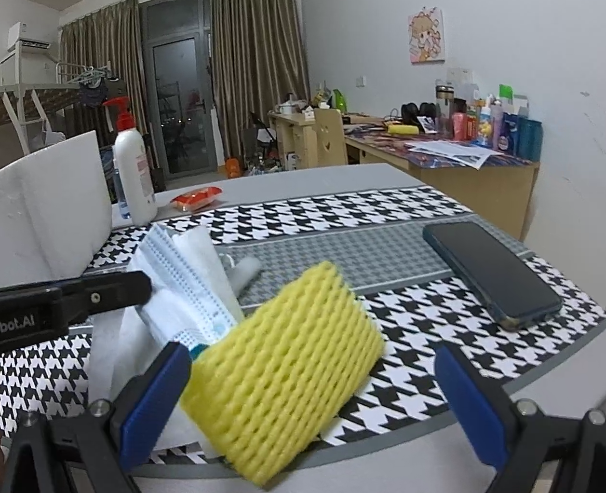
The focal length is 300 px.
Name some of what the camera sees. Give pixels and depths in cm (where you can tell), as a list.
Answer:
- yellow foam net (288, 385)
- dark phone (490, 269): 22.8 cm
- masks (181, 279): 16.6 cm
- cluttered desk (480, 193): 74.0 cm

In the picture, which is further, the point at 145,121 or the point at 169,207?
the point at 145,121

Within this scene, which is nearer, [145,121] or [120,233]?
[120,233]

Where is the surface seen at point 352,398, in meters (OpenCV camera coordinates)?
(0.028, 0.087, 0.152)

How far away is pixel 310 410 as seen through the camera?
4.98 inches

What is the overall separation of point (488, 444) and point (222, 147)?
3975mm

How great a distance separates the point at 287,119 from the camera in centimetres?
219.7

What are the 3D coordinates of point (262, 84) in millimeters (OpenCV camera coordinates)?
(-517, -2064, 3338)

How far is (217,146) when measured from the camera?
3.68 m

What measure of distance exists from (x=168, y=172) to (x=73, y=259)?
393.4cm

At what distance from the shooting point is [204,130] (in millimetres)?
3594

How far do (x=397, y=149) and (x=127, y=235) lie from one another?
0.69m

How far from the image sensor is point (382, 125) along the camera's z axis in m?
1.33

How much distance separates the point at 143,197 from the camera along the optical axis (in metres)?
0.39

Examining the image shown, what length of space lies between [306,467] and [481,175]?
84.0cm

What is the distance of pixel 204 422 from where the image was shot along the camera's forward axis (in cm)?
10.6

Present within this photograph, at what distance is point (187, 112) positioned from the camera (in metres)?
3.44

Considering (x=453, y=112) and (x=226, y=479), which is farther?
(x=453, y=112)
